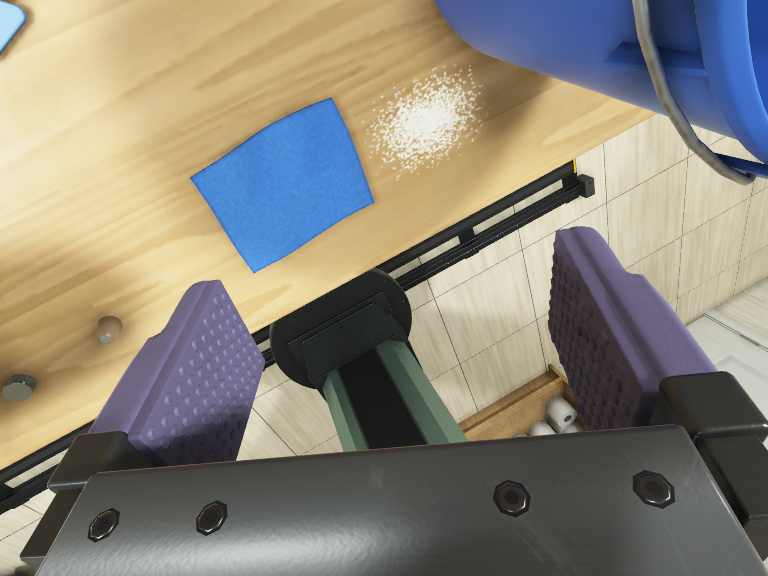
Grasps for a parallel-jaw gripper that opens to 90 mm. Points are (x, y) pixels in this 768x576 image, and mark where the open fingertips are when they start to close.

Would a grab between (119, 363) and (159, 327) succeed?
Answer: No

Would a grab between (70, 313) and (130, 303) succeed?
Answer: No

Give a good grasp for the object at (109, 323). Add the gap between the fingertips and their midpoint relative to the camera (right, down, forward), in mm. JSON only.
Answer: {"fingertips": [[82, 321], [134, 330]], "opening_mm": 38, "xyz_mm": [-236, 33, 365]}

